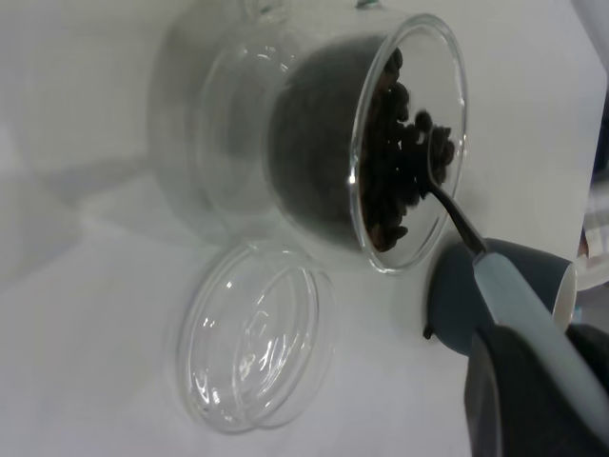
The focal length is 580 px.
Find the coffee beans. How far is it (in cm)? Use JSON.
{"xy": [390, 182], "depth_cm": 20.5}
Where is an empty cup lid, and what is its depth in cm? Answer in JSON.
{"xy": [255, 335], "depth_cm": 28.4}
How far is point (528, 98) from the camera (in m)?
0.595
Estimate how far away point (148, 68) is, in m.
0.209
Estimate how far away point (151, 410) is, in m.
0.237
